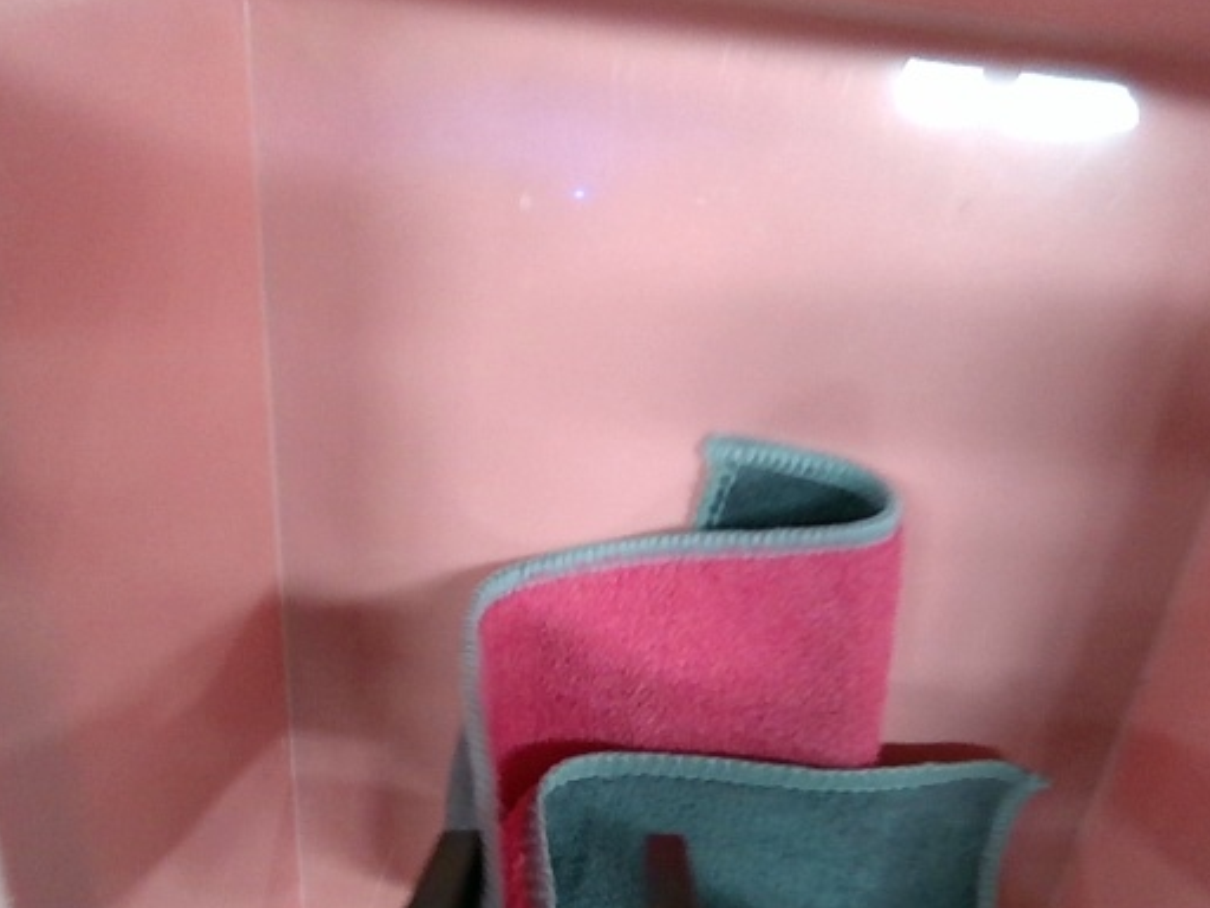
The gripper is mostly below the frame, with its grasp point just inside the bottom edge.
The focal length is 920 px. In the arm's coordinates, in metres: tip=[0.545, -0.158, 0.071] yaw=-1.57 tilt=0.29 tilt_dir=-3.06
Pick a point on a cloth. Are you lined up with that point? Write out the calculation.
Cloth: at (693, 696)
Where the gripper would land: (571, 725)
Gap right in the image: about 0.028 m
Gap up in the image: about 0.006 m
Image right, in the arm's axes = (cos(yaw), sin(yaw)) = (cos(-1.57), sin(-1.57)) = (0.001, -1.000)
Image up, in the arm's axes = (-sin(yaw), cos(yaw)) = (1.000, 0.001)
Move = gap right * image right + gap up * image up = 0.028 * (0.001, -1.000) + 0.006 * (1.000, 0.001) = (0.006, -0.028) m
New position = tip + move = (0.545, -0.158) + (0.006, -0.028) = (0.551, -0.186) m
Distance to move = sqrt(0.006^2 + (-0.028)^2) = 0.029 m
Lined up (within 0.02 m)? 0.029 >= 0.02, so no
